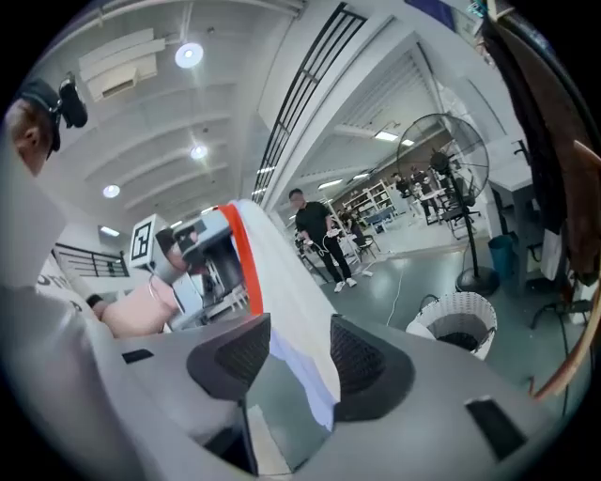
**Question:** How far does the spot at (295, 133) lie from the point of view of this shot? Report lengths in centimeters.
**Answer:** That's 219.8 centimeters.

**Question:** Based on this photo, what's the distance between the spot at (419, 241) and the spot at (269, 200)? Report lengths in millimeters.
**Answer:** Somewhere around 4419 millimeters.

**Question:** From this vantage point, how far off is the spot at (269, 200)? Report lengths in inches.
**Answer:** Roughly 180.4 inches from the viewpoint.

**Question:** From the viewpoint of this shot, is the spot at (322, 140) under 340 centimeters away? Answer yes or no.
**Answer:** yes

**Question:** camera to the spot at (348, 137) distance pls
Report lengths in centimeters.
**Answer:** About 284.3 centimeters.

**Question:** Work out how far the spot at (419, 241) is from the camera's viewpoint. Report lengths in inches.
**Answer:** It's roughly 103.8 inches from the lens.

